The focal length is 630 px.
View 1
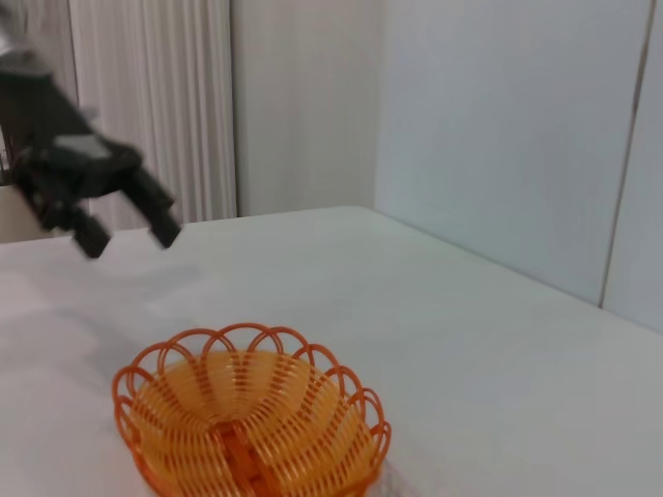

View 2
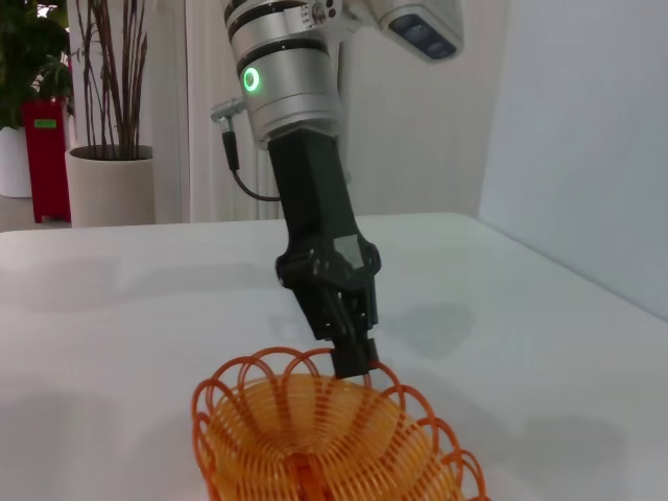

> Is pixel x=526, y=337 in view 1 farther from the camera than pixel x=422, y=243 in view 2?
No
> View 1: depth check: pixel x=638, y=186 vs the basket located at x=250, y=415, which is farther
Pixel x=638, y=186
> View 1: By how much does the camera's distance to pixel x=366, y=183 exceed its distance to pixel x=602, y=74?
Roughly 68.3 centimetres
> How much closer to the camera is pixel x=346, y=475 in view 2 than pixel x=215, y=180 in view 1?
160.2 centimetres
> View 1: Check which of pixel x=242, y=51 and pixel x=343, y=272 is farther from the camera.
Pixel x=242, y=51
